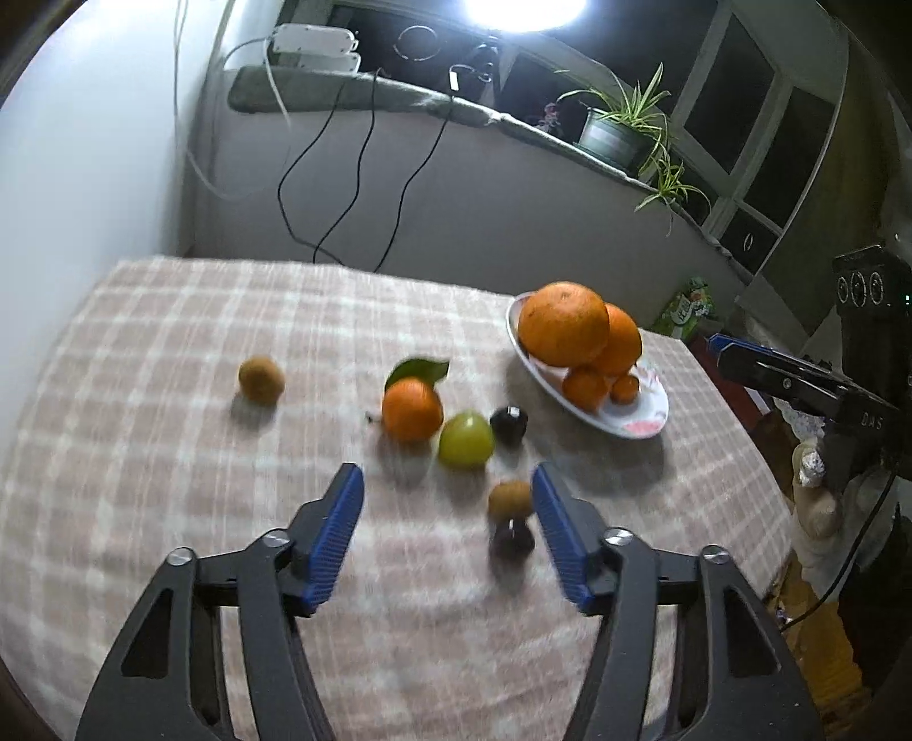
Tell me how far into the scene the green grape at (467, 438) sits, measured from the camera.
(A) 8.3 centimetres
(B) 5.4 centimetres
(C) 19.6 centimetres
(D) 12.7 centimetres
C

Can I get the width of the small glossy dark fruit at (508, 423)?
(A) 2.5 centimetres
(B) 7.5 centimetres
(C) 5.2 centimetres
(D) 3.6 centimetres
A

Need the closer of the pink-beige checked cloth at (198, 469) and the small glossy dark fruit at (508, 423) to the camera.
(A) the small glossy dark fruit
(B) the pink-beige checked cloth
B

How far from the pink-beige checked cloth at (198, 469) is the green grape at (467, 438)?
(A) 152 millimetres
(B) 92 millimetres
A

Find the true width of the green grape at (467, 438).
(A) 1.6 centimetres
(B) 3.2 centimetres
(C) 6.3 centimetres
B

